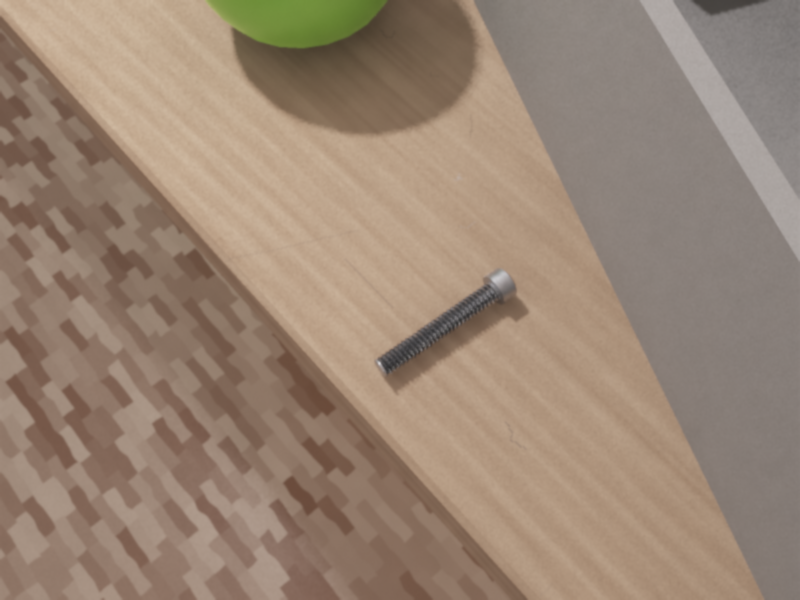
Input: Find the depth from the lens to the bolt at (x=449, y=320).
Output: Close to 197 mm.
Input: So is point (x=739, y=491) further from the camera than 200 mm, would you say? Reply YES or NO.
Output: NO
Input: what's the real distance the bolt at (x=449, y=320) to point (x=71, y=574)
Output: About 812 mm apart.
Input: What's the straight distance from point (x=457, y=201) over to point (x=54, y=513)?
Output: Best guess: 825 mm.
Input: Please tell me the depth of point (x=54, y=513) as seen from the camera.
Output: 866 mm or so.
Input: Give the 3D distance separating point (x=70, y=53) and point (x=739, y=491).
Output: approx 240 mm
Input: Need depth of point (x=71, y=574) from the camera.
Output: Maybe 838 mm.
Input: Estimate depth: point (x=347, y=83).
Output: Somewhere near 238 mm.
